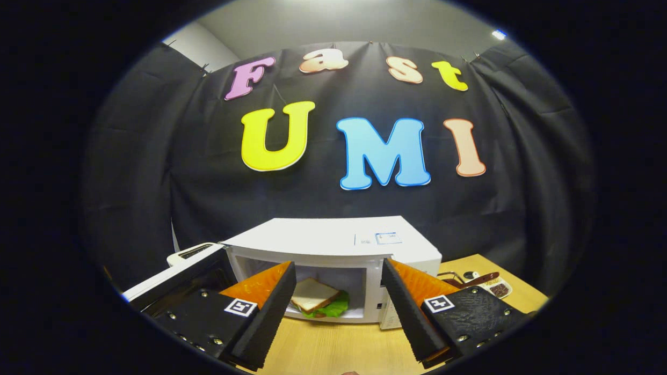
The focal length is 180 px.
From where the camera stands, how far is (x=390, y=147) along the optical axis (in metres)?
0.593

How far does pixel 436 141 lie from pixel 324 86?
538 mm

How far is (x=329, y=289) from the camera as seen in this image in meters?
0.339

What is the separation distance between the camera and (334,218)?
23.34 inches

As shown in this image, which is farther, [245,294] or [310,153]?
[310,153]

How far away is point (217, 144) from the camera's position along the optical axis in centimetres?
63.2

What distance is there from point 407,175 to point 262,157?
1.795 ft

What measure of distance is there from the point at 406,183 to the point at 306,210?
0.379 meters

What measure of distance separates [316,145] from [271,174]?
0.209 meters

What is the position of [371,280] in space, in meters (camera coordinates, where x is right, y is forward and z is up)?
(0.063, 0.239, -0.174)

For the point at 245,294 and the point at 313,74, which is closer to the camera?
the point at 245,294

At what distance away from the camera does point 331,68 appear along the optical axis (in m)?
0.629

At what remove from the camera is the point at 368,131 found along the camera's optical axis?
1.975 ft

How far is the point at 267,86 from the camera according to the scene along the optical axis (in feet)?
2.100

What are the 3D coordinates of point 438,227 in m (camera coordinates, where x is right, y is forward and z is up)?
(0.403, 0.556, -0.171)

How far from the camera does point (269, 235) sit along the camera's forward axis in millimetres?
347

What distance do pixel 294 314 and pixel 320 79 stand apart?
0.945m

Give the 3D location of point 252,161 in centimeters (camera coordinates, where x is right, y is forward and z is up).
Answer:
(-31.5, 61.2, 11.5)

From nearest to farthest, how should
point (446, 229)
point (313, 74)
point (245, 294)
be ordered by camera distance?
point (245, 294), point (446, 229), point (313, 74)

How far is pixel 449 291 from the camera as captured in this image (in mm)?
71

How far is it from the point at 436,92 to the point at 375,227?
76.4 cm

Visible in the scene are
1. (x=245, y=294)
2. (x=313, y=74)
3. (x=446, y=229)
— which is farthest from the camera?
(x=313, y=74)

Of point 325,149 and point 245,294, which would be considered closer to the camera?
point 245,294
